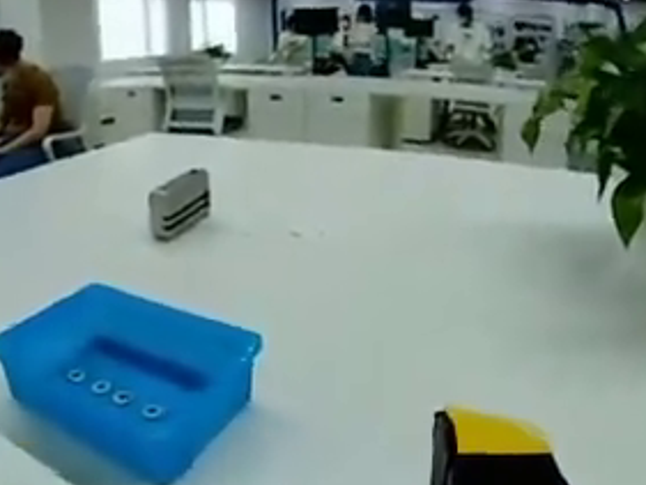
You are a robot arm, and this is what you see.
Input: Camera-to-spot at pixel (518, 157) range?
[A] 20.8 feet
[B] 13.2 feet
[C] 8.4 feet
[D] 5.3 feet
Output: [C] 8.4 feet
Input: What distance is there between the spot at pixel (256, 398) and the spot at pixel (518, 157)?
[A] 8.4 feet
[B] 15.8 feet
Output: [A] 8.4 feet
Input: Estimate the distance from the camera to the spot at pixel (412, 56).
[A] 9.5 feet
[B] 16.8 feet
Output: [B] 16.8 feet
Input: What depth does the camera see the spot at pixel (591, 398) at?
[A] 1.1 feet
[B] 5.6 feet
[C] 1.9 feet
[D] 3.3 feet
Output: [A] 1.1 feet
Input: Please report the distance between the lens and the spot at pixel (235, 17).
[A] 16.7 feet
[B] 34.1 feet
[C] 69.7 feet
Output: [A] 16.7 feet
